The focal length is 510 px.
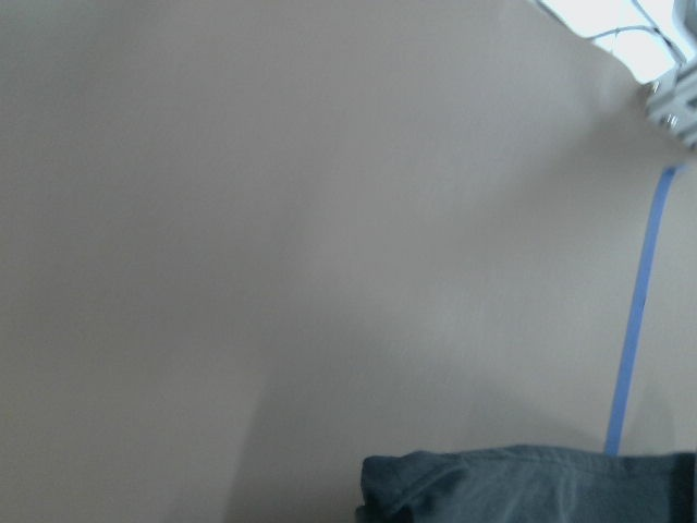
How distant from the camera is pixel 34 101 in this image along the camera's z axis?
0.745 ft

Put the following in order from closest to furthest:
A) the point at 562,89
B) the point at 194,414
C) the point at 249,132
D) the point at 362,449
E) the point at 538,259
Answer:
the point at 194,414 < the point at 362,449 < the point at 249,132 < the point at 538,259 < the point at 562,89

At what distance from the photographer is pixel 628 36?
0.56m

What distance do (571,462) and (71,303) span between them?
25.1 centimetres

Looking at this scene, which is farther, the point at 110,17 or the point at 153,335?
the point at 110,17

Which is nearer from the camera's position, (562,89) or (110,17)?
(110,17)

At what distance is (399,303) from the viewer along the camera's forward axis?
10.45 inches

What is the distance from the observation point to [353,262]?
0.860ft

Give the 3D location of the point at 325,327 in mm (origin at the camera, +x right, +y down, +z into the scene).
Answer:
(-12, 31, 248)

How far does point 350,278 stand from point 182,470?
116 millimetres

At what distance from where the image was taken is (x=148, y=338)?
0.22 meters

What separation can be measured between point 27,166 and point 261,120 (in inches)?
4.30

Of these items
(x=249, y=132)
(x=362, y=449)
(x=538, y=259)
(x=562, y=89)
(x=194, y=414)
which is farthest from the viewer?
(x=562, y=89)

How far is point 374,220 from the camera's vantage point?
27.3cm

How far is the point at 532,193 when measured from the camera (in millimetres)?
315

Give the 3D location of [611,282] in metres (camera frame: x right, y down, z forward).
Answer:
(0.166, 0.012, 0.320)

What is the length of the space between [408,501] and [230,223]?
150 mm

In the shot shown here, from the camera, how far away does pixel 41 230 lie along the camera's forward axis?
216 mm

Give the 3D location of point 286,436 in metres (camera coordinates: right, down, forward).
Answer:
(-0.028, 0.078, 0.230)

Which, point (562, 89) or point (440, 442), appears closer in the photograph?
point (440, 442)

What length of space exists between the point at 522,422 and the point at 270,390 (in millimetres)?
136

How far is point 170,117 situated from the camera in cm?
24.8

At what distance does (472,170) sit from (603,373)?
143 mm
